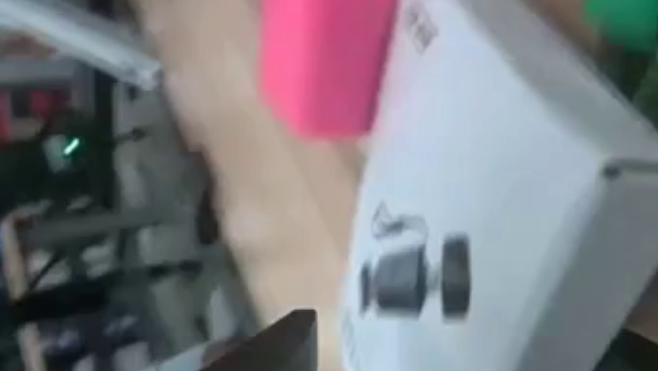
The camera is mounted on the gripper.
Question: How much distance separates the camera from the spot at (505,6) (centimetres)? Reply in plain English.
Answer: Seen from the camera, the spot at (505,6) lies at a depth of 10.1 centimetres.

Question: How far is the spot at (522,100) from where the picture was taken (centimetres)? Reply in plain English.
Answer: From the lens, the spot at (522,100) is about 7.9 centimetres away.

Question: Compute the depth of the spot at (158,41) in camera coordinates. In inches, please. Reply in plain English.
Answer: The spot at (158,41) appears at a camera distance of 14.4 inches.

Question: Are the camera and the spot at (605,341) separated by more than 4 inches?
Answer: no

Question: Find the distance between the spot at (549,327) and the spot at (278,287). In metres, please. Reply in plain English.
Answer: The actual distance between the spot at (549,327) and the spot at (278,287) is close to 0.201 metres.

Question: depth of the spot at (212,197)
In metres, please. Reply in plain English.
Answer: Measured from the camera, the spot at (212,197) is 0.329 metres away.

